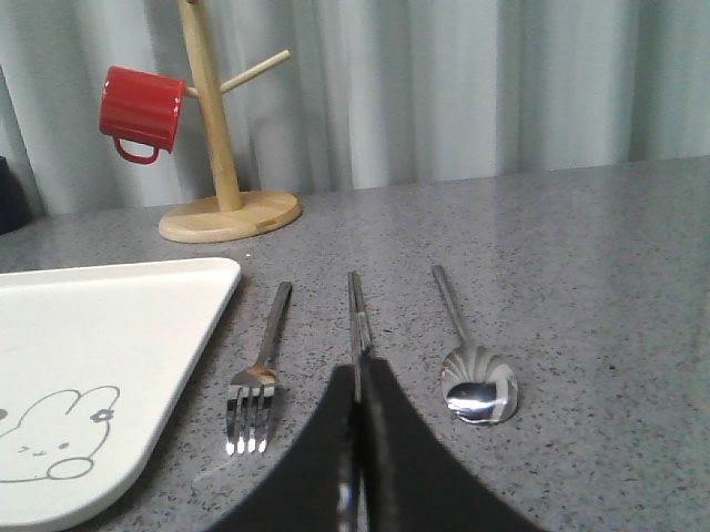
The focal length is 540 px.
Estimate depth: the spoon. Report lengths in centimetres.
26.9 cm.
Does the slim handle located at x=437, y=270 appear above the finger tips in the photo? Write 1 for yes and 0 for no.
1.
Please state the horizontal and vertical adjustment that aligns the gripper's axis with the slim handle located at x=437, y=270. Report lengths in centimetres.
Right: 6.0 cm / down: 8.8 cm.
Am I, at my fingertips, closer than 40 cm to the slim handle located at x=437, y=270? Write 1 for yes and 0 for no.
1
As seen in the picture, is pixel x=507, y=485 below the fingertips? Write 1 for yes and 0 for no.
1.
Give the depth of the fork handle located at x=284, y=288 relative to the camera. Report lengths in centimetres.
41.1 cm.
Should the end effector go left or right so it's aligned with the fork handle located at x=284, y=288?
Left.
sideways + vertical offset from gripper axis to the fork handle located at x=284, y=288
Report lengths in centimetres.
Left: 5.6 cm / down: 9.8 cm.
